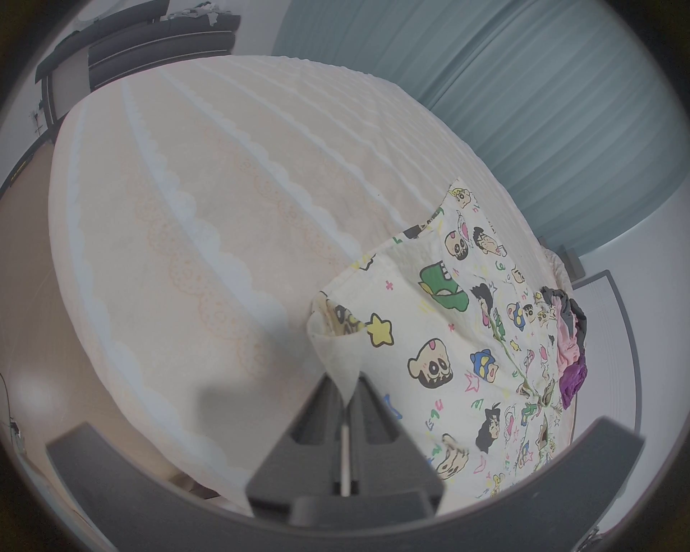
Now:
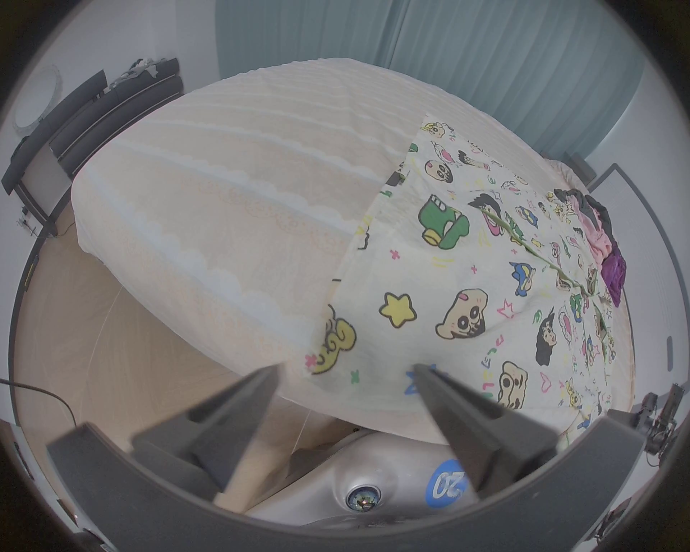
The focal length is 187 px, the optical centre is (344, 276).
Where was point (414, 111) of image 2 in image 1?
[438, 168]
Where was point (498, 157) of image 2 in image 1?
[503, 245]
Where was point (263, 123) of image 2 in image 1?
[262, 126]
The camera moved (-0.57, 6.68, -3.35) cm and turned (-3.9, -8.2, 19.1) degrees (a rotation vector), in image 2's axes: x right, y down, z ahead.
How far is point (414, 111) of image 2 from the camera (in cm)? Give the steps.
In image 1: (438, 168)
Lens distortion: too large to triangulate
Depth: about 31.4 cm
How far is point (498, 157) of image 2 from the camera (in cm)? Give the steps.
In image 1: (503, 245)
Lens distortion: too large to triangulate
Depth: about 31.8 cm
